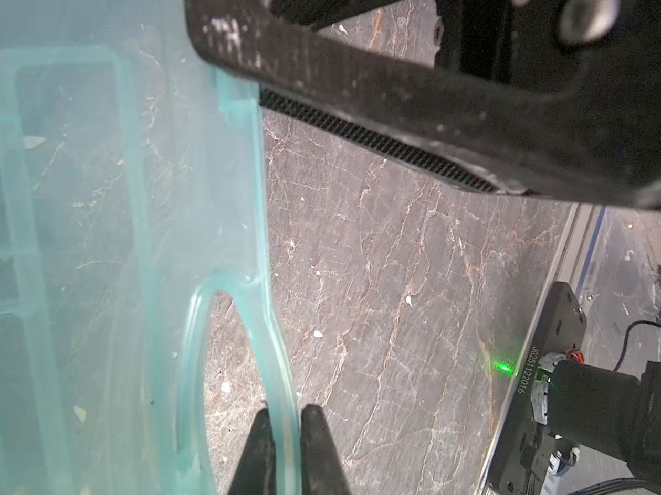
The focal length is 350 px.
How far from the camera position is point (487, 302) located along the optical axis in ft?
1.03

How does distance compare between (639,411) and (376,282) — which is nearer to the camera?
(376,282)

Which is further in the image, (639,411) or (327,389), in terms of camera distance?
(639,411)

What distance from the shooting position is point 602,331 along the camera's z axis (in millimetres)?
452

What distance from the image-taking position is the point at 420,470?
0.862 ft

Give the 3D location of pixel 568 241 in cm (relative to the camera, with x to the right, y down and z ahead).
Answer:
(25.0, -0.7, 41.1)

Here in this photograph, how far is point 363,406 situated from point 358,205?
118 millimetres

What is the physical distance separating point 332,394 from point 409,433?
0.255ft

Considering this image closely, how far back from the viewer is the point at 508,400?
0.34 metres

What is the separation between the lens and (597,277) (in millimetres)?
447

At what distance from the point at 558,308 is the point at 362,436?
0.25m

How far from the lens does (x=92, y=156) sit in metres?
0.13

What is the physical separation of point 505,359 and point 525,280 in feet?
0.24

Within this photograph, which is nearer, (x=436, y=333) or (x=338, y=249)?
(x=338, y=249)

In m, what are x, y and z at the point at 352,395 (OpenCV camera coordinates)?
(0.012, 0.084, 0.222)

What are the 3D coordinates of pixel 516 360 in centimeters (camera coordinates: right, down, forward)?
(16.4, 9.4, 34.5)

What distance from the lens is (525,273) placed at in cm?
35.5

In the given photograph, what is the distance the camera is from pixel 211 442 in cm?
16.6

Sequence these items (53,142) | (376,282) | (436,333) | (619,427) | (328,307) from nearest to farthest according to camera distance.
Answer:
(53,142), (328,307), (376,282), (436,333), (619,427)

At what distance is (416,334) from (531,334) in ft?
0.54

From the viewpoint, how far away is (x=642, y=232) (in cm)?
53.4

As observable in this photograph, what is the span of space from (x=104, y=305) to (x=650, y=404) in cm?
35.4

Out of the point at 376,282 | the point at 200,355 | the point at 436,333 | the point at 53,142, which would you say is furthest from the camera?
the point at 436,333
